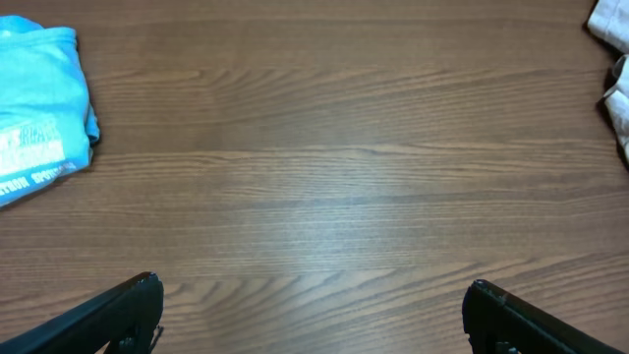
Compared with the fingertips, the blue fabric located at (49, 127) sits off to the side by 0.296 m left.
The blue fabric located at (49, 127) appears at a camera distance of 0.351 m.
